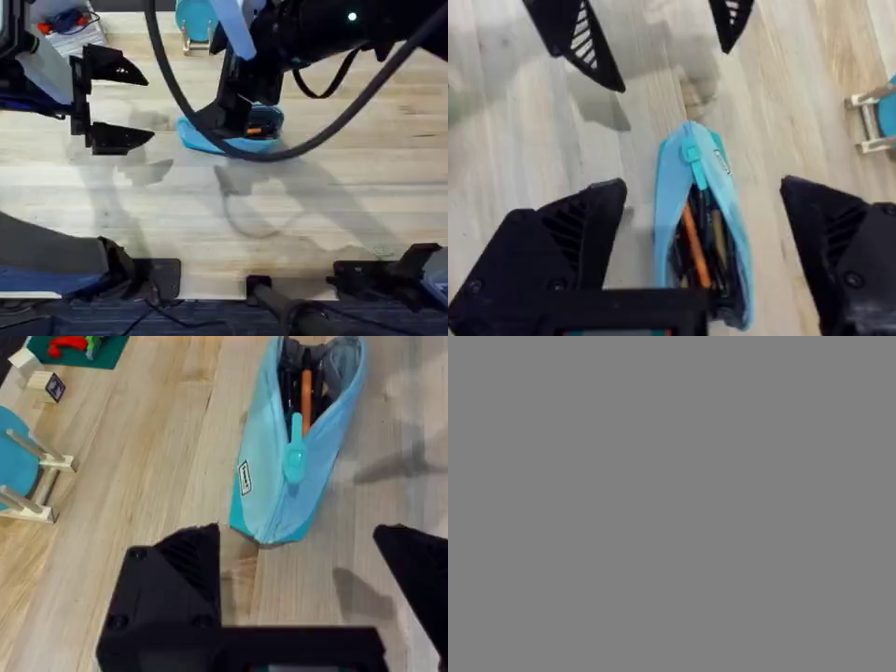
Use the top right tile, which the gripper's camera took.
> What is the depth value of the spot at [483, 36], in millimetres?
Roughly 423 mm.
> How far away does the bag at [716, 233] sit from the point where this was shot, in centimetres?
Roughly 39.3 cm from the viewpoint.
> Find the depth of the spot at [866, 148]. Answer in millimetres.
The depth is 454 mm.
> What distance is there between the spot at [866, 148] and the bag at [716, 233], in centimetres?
Straight line: 25.0 cm.
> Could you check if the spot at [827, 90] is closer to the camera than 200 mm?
no
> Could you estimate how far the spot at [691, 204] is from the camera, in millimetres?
Its depth is about 388 mm.
